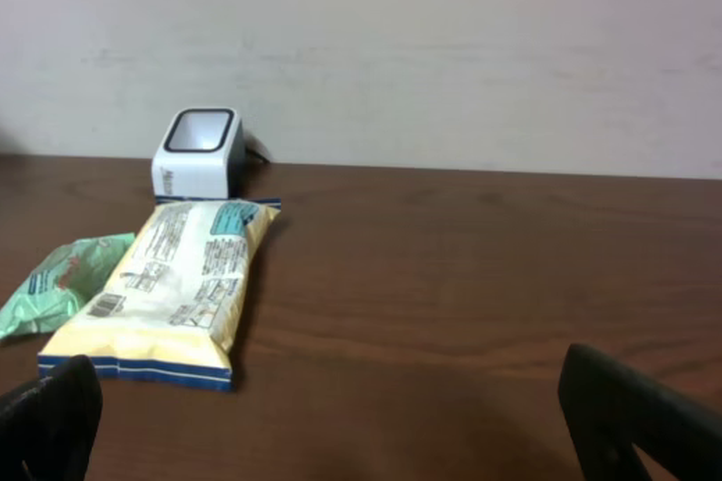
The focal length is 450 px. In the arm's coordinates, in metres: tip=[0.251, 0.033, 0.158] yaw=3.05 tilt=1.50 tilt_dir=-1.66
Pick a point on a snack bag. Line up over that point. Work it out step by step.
Snack bag: at (153, 328)
Going straight down, the gripper lands: below the image
Offset right in the image ≈ -0.116 m
Offset up in the image ≈ 0.161 m
Image right, in the arm's axes = (cos(yaw), sin(yaw)) = (cos(3.05), sin(3.05)) = (-0.996, 0.091)
Image up, in the arm's axes = (-sin(yaw), cos(yaw)) = (-0.091, -0.996)
Move = offset right * image right + offset up * image up = -0.116 * (-0.996, 0.091) + 0.161 * (-0.091, -0.996) = (0.101, -0.171) m
Goal = tip + move = (0.251, 0.033) + (0.101, -0.171) = (0.352, -0.138) m
Length of the move = sqrt(0.101^2 + (-0.171)^2) = 0.199 m
Lined up before the move (within 0.02 m)? 0.199 >= 0.02, so no
